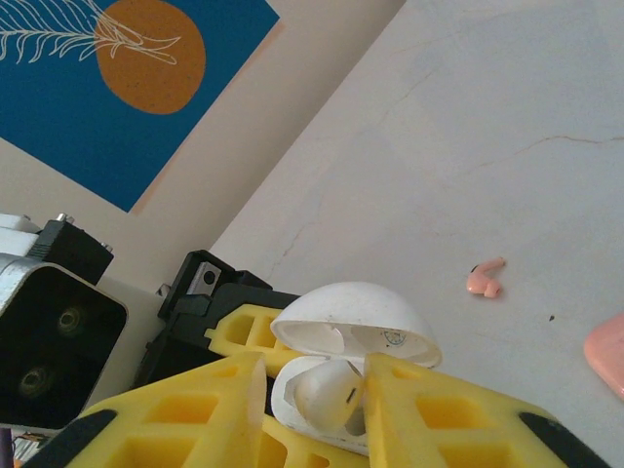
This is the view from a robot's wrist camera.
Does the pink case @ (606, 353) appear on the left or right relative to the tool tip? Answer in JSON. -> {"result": "right"}
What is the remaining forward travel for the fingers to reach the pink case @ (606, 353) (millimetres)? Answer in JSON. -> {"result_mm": 73}
